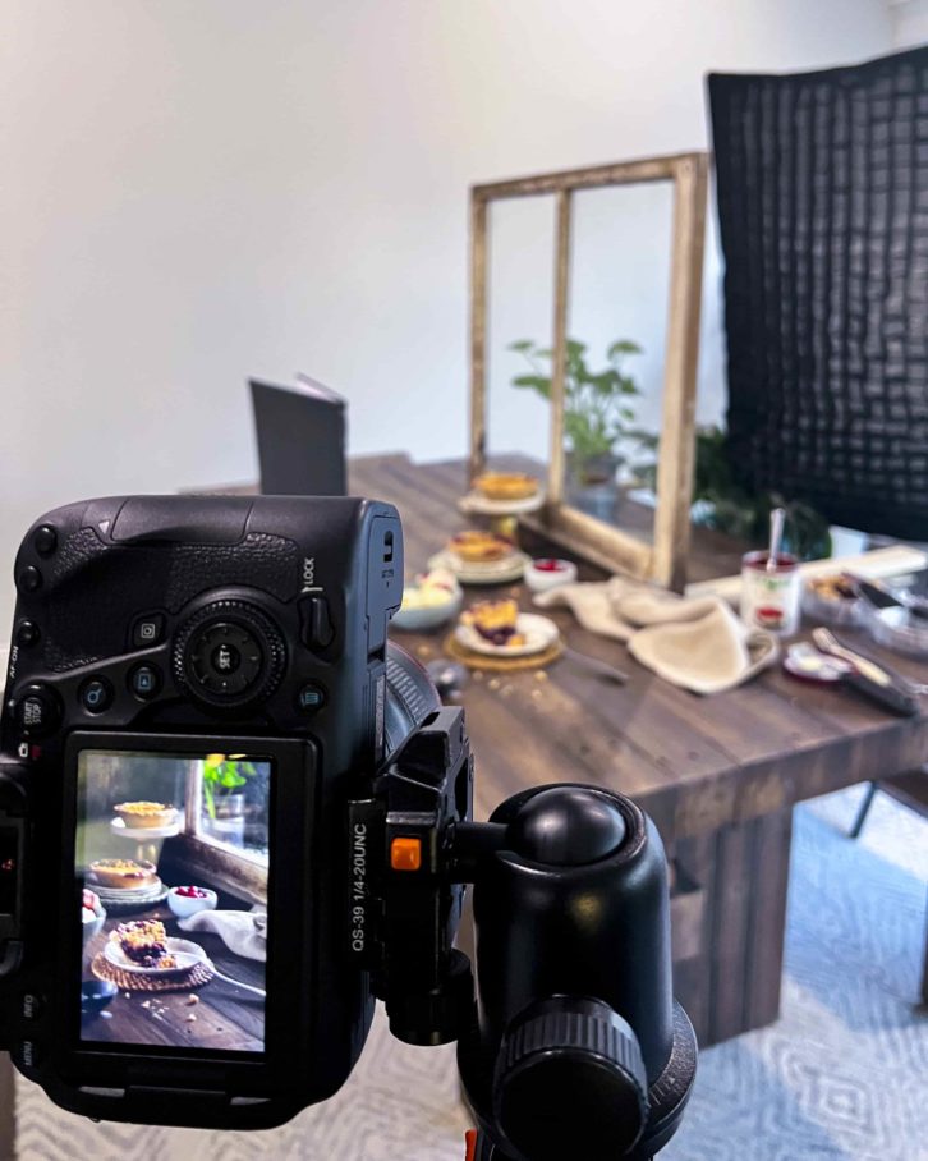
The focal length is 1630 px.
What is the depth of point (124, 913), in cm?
144.8
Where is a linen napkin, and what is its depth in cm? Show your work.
Position in the image: (670, 631)
Opposite edges: (542, 592), (770, 664)
Size in pixels = √((770 - 542)² + (664 - 592)²) = 239 px
True size ≈ 37.5 cm
Depth = focal length × true size / size in pixels = 1630 × 37.5 / 239 = 255.8 cm
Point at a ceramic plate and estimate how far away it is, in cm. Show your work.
Position in the image: (523, 625)
Opposite edges: (459, 643), (559, 631)
Size in pixels = √((559 - 459)² + (643 - 631)²) = 101 px
True size ≈ 16.1 cm
Depth = focal length × true size / size in pixels = 1630 × 16.1 / 101 = 259.8 cm
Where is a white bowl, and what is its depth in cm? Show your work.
Position in the image: (433, 610)
Opposite edges: (396, 628), (458, 583)
Size in pixels = √((458 - 396)² + (628 - 583)²) = 77 px
True size ≈ 12.6 cm
Depth = focal length × true size / size in pixels = 1630 × 12.6 / 77 = 266.7 cm
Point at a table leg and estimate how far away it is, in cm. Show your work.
Position in the image: (735, 926)
Opposite edges: (717, 1041), (753, 818)
Size in pixels = √((753 - 717)² + (1041 - 818)²) = 226 px
True size ≈ 37.7 cm
Depth = focal length × true size / size in pixels = 1630 × 37.7 / 226 = 271.9 cm
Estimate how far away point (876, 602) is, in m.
2.626
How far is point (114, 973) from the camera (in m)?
1.452
